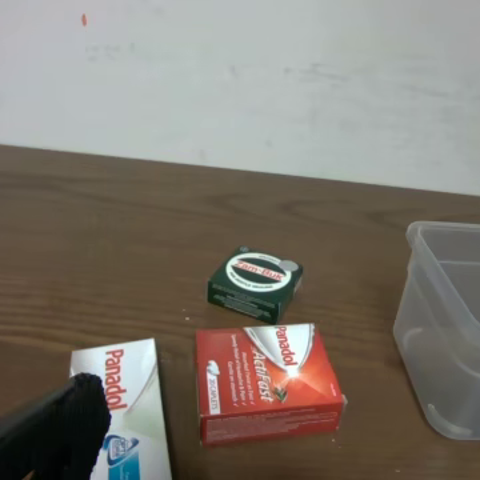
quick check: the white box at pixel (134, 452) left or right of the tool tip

left

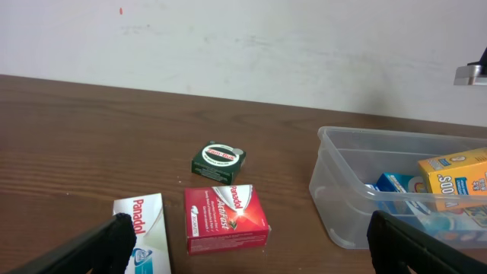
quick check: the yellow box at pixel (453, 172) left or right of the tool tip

right

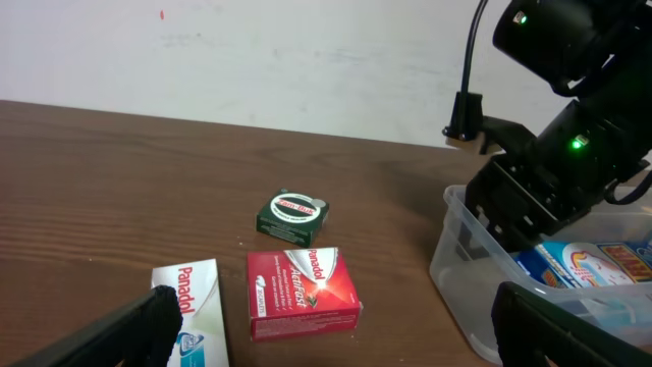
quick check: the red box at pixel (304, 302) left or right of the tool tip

left

